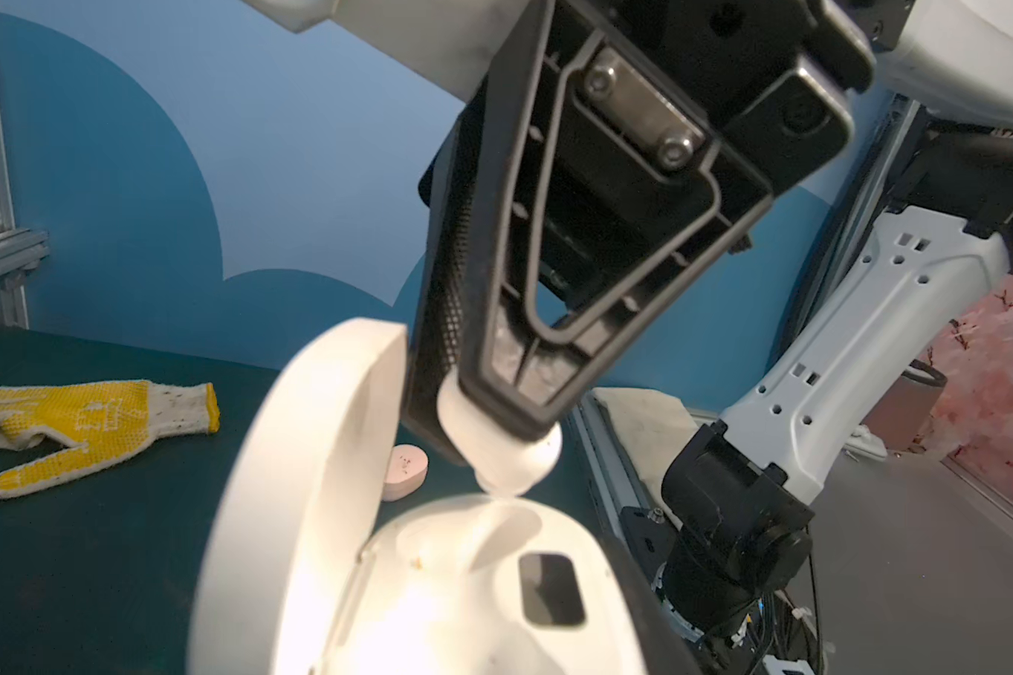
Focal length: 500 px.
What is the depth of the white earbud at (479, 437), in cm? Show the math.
Real span ~ 2.1 cm
Endpoints: (438, 418), (550, 471)
Span in the image = sqrt((550 - 438)**2 + (471 - 418)**2) = 124 px
Depth = focal length * real span / span in the image = 500 * 2.1 / 124 = 8.5 cm
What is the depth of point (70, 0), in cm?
50.8
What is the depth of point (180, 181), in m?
0.577
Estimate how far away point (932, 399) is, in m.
0.705
